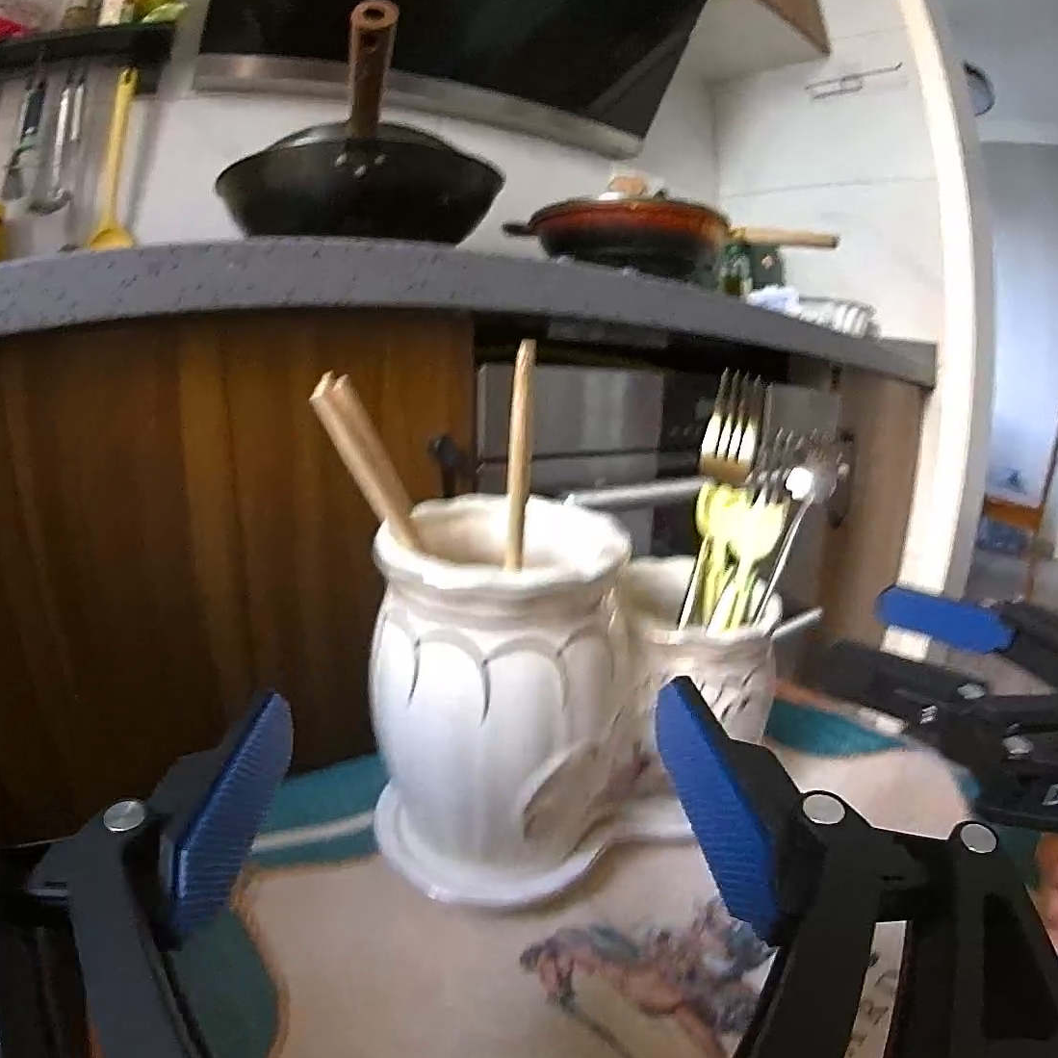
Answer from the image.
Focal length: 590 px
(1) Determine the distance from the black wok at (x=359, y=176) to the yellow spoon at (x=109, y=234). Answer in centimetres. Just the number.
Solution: 46.9
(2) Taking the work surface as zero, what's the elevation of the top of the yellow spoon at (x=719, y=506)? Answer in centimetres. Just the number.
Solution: 15.0
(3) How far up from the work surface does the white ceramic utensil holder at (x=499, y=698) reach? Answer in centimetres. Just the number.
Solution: 14.9
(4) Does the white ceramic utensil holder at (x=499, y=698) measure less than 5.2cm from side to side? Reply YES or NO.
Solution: NO
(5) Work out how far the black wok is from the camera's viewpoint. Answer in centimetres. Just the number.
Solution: 51.3
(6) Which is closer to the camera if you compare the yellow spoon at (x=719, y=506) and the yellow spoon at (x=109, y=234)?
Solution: yellow spoon at (x=719, y=506)
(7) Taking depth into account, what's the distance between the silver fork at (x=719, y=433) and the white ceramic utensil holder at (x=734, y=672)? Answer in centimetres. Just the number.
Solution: 14.1
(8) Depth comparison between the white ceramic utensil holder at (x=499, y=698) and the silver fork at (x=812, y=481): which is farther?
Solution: silver fork
